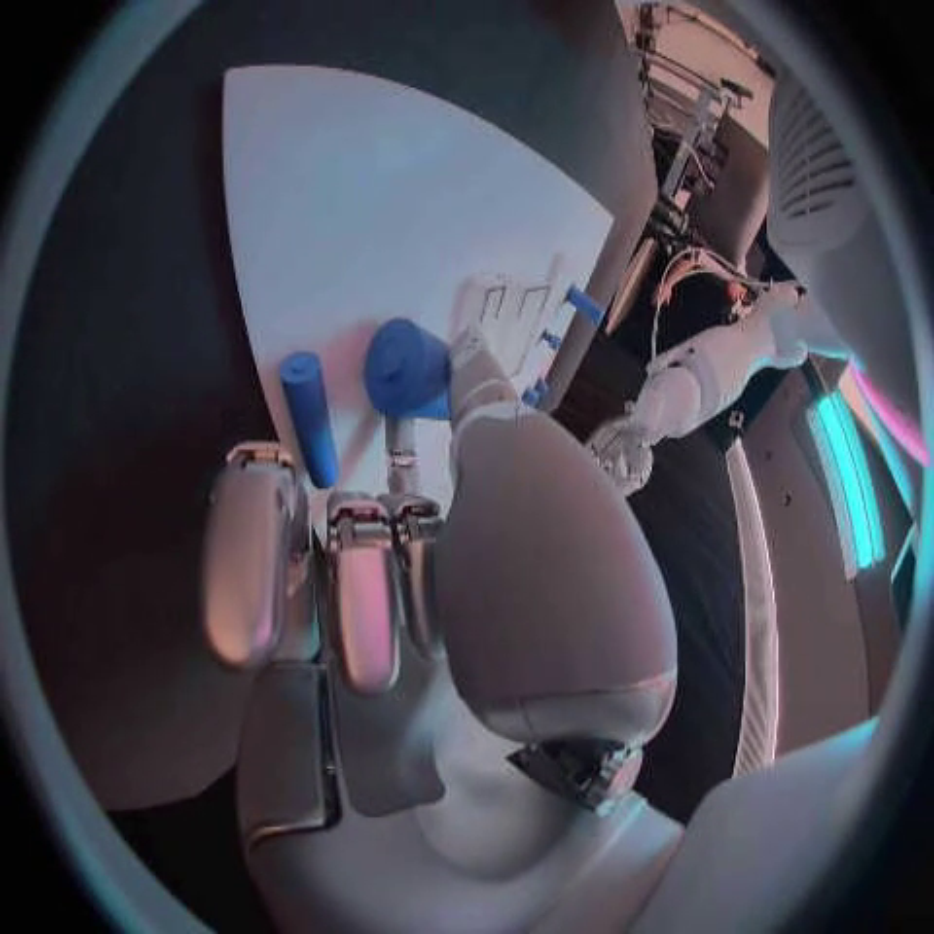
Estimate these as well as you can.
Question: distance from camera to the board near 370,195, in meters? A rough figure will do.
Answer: Around 0.07 m.

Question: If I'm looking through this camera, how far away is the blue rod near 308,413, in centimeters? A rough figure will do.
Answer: Approximately 8 cm.

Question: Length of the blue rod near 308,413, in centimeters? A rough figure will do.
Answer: It's 5 cm long.

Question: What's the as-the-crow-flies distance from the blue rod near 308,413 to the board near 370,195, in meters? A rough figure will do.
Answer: Approximately 0.06 m.

